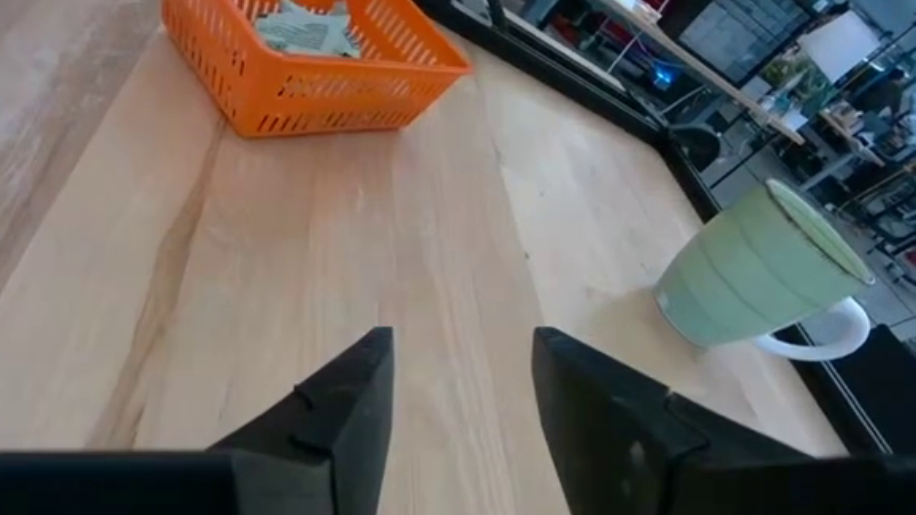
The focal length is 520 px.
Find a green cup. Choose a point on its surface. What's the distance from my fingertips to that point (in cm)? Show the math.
Where the fingertips would meet: pixel (462, 347), depth ≈ 10.9 cm
Green cup: pixel (769, 270), depth ≈ 31.0 cm
Forward = object depth - fingertip depth = 31.0 - 10.9 = 20.1 cm
Right of the fingertips ≈ 20.7 cm
Down from the fingertips ≈ -1.2 cm
Distance = sqrt(forward^2 + right^2 + down^2) = sqrt(20.1^2 + 20.7^2 + (-1.2)^2) = 28.9 cm
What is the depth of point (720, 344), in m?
0.362
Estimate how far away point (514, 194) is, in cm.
36.4
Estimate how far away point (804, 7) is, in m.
2.059
